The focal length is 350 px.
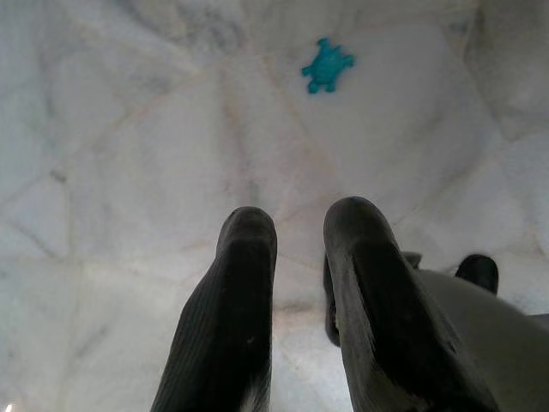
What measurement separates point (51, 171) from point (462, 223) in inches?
29.36

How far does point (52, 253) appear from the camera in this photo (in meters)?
0.673

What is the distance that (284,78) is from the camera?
1.994 ft

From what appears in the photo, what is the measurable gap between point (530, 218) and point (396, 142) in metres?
0.260

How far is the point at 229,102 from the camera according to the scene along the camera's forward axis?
0.617m

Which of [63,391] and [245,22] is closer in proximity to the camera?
[245,22]

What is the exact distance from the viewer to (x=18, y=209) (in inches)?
26.18

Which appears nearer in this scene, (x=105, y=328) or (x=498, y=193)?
(x=498, y=193)

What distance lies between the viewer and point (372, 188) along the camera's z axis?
0.611m

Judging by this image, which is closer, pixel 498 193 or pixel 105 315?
pixel 498 193

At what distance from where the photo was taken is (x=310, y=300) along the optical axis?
63.5cm

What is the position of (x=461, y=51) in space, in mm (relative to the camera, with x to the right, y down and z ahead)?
(310, -254, 590)

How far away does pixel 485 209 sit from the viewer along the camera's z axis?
0.601 m

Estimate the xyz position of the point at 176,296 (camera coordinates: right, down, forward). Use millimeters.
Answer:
(-187, 174, 659)

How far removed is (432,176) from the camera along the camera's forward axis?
1.972ft

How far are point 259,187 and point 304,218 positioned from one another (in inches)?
3.80

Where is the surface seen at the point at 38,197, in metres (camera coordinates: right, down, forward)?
(-0.448, -0.010, 0.663)

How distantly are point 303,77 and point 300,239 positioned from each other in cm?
28.2

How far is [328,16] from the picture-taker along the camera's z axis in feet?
1.961

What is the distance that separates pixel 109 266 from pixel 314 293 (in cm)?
38.7

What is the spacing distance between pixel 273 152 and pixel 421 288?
0.562 meters
